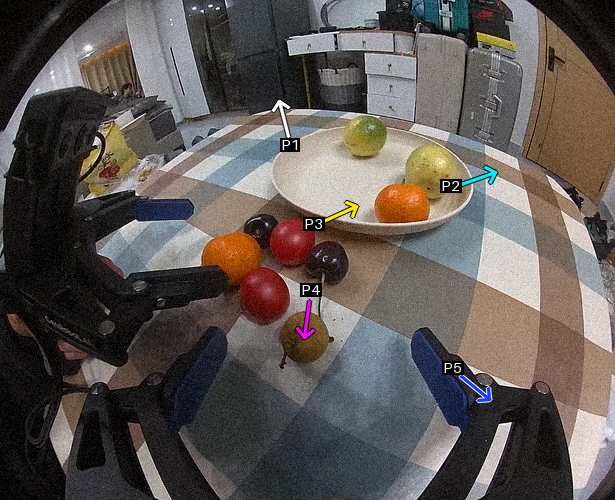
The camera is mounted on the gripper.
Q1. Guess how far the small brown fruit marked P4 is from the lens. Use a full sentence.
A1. The z-distance from the camera to the small brown fruit marked P4 is 0.112 m.

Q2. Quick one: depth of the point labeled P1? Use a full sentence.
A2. Relative to the camera, the point labeled P1 sits at a depth of 1.625 m.

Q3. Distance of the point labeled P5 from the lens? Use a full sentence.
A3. The point labeled P5 appears at a camera distance of 0.052 m.

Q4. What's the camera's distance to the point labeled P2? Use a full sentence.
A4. From the look of it, the point labeled P2 is 0.233 m from the camera.

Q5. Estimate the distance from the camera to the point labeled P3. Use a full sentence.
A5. The camera sees the point labeled P3 at a depth of 0.200 m.

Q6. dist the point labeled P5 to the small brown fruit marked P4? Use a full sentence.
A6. The point labeled P5 and the small brown fruit marked P4 are 0.086 m apart.

